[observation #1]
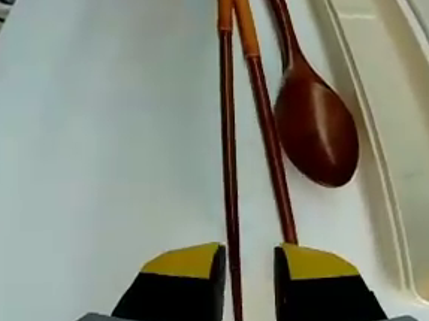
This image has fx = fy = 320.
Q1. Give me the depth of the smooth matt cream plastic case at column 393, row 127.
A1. 0.152 meters

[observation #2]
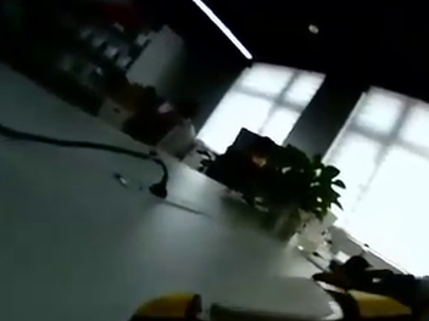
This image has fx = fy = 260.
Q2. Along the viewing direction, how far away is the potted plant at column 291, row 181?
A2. 1.016 meters

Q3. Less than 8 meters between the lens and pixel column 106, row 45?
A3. yes

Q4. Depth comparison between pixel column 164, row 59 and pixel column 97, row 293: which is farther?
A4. pixel column 164, row 59

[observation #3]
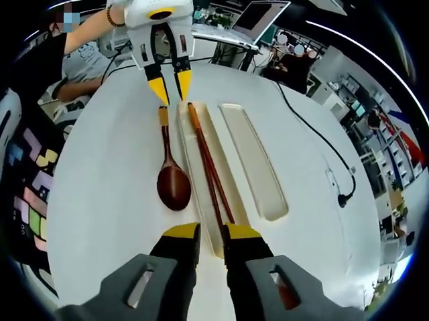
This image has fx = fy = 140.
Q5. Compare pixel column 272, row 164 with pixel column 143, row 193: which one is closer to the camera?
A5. pixel column 143, row 193

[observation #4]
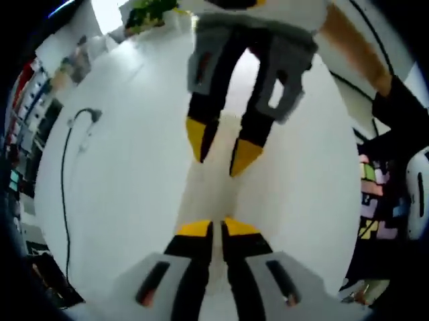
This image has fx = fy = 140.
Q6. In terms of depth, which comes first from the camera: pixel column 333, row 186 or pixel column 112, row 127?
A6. pixel column 333, row 186

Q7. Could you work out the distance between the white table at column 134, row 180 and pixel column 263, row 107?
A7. 0.197 meters

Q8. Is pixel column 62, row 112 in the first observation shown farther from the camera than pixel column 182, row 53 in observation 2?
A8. no

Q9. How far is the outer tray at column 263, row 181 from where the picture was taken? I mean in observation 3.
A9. 0.210 meters

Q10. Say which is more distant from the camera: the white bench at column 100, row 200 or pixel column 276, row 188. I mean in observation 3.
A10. pixel column 276, row 188

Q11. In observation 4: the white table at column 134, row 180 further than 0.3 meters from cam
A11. no

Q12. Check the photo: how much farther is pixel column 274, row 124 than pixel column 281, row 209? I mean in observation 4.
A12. 0.047 meters

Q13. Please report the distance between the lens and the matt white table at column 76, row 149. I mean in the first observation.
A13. 0.154 meters

